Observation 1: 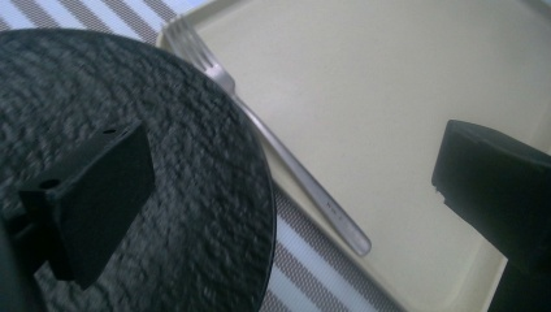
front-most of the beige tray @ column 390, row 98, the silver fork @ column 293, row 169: silver fork
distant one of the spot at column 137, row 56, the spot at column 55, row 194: spot at column 137, row 56
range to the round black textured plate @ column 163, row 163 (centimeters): 15.5
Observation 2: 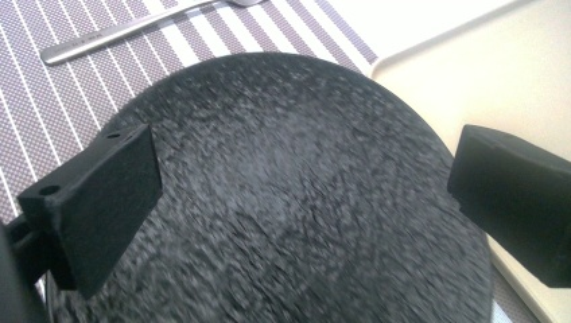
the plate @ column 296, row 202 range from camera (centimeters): 16.0
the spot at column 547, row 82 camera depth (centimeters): 23.7
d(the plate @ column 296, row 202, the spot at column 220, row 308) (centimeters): 6.4
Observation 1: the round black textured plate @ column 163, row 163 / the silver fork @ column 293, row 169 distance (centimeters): 7.7
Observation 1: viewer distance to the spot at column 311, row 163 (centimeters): 18.8
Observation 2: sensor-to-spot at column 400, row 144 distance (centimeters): 17.6
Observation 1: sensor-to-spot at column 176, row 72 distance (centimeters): 16.9
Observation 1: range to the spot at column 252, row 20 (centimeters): 22.3
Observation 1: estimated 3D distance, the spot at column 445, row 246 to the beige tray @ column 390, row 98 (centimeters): 11.5
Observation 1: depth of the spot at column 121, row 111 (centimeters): 16.1
